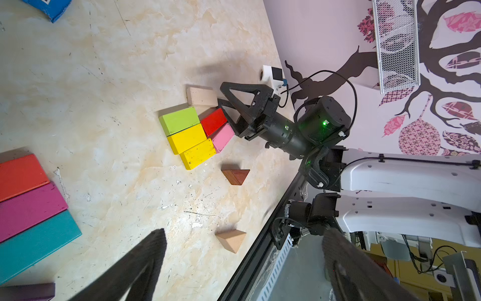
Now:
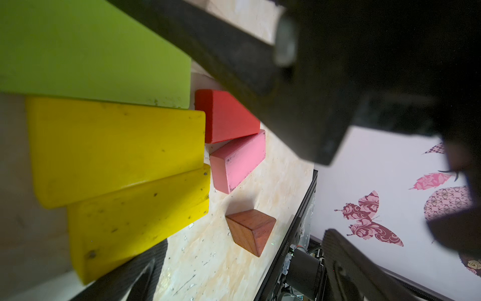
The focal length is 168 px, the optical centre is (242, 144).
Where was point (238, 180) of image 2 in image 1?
[219, 151]
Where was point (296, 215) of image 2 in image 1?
[294, 181]
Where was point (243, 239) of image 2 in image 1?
[232, 178]
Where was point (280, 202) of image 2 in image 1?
[266, 168]
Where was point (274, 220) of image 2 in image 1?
[248, 169]
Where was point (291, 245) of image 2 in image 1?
[290, 199]
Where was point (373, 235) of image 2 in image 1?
hidden
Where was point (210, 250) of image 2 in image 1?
[216, 184]
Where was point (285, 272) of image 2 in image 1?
[286, 216]
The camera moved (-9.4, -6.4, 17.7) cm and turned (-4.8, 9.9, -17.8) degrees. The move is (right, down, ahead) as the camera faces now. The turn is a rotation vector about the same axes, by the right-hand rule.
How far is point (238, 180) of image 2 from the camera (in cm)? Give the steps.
Match in image 1: (219, 151)
Lens distortion: small
With the camera's turn undone = (219, 151) rotated by (4.8, -9.9, 17.8) degrees = (190, 125)
Parallax in y = 125 - 180 = -55 px
Pixels from centre = 125 - 144 = -19 px
Depth = (focal length * move down - pixels from centre * move ahead) / parallax = (168 * (-6.4) - (-19) * 17.7) / (-55) = (-1075.2 - (-336.3)) / (-55) = -738.9 / (-55) = 13.4 cm
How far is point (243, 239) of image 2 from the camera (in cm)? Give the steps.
Match in image 1: (232, 178)
Lens distortion: small, but non-square pixels can throw off triangulation
Estimated depth ≈ 15.7 cm
